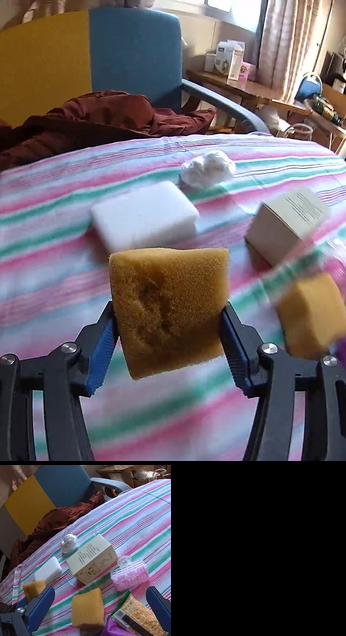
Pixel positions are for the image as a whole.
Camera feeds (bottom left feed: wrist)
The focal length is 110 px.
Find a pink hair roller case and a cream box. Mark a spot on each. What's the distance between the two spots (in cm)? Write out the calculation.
Pink hair roller case: at (128, 574), depth: about 18.1 cm
Cream box: at (92, 559), depth: about 21.1 cm
Offset across the image: about 6.8 cm
Depth offset = 21.1 - 18.1 = 3.0 cm
Total distance = sqrt(offset across the image^2 + depth offset^2) = sqrt(6.8^2 + 3.0^2) = 7.4 cm
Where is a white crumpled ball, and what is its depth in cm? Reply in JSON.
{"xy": [69, 543], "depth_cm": 30.8}
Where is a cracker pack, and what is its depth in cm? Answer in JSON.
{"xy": [141, 620], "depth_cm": 13.6}
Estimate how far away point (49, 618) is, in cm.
22.1
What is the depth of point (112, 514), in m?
0.35
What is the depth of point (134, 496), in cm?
37.2
